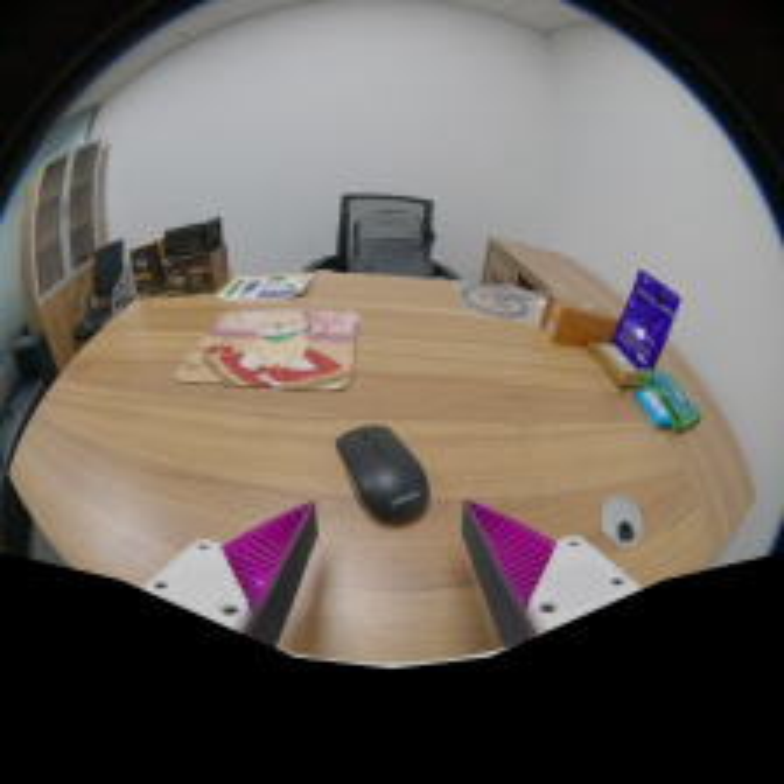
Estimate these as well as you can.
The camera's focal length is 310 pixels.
Query: Depth to the small dark mouse located at (390,484), please. Give it in cm. Round it.
Result: 24 centimeters
Query: Before the grasp: does the small dark mouse located at (390,484) fit within a 10 centimeters grip aperture? (yes/no)
Result: yes
